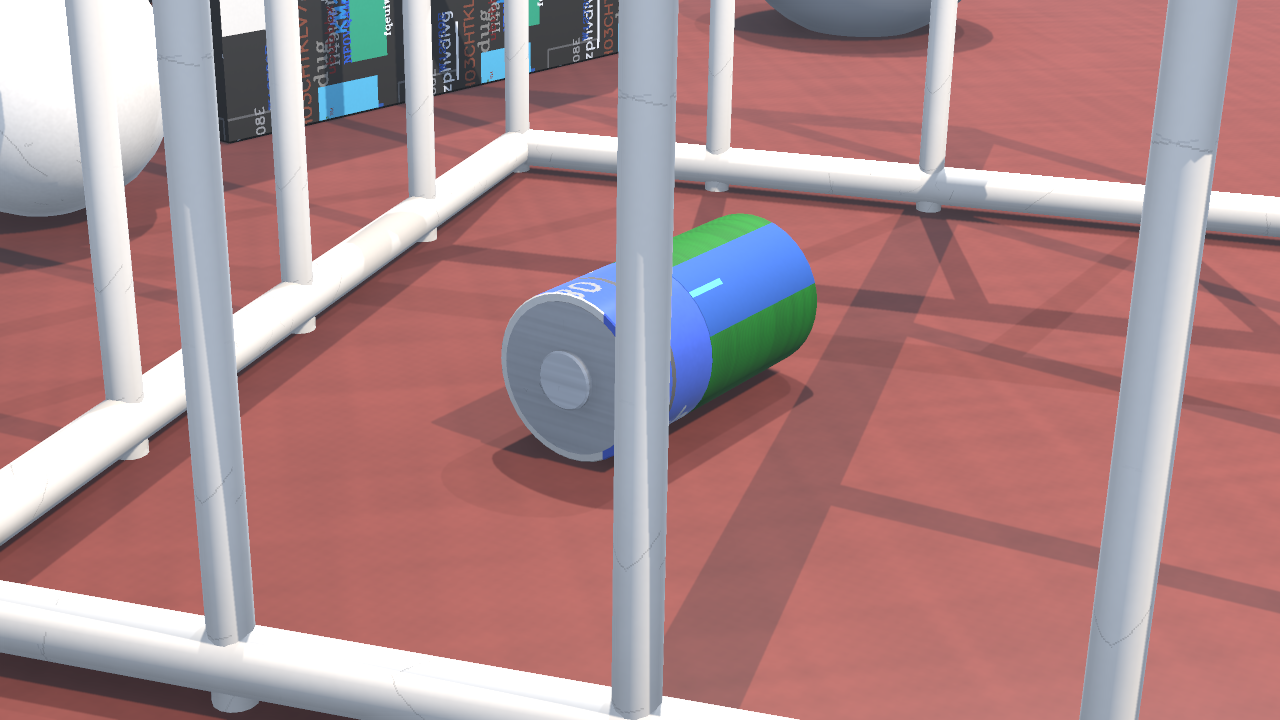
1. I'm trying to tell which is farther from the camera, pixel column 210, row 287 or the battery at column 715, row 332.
the battery at column 715, row 332
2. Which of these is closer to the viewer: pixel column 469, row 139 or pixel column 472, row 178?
pixel column 472, row 178
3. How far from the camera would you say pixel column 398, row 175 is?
approx. 16.0 in
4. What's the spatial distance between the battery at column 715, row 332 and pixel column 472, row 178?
approx. 4.9 in
